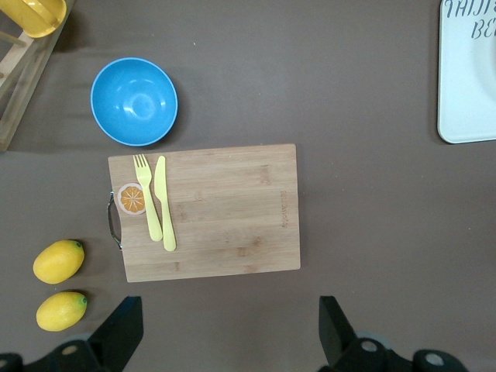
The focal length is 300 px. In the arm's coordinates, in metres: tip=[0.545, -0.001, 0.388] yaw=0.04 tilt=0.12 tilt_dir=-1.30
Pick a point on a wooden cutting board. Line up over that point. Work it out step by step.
Wooden cutting board: pixel (233, 195)
Where the gripper would land: (238, 180)
Error right in the image ≈ -0.009 m
Error up in the image ≈ -0.027 m
Image right, in the arm's axes = (cos(yaw), sin(yaw)) = (cos(0.04), sin(0.04)) = (0.999, 0.040)
Image up, in the arm's axes = (-sin(yaw), cos(yaw)) = (-0.040, 0.999)
Move = error right · image right + error up · image up = -0.009 · (0.999, 0.040) + (-0.027) · (-0.040, 0.999) = (-0.008, -0.027) m
New position = tip + move = (0.545, -0.001) + (-0.008, -0.027) = (0.537, -0.028) m
Length of the move = √((-0.008)² + (-0.027)²) = 0.028 m
Lined up before moving (within 0.02 m)? 0.028 ≥ 0.02, so no
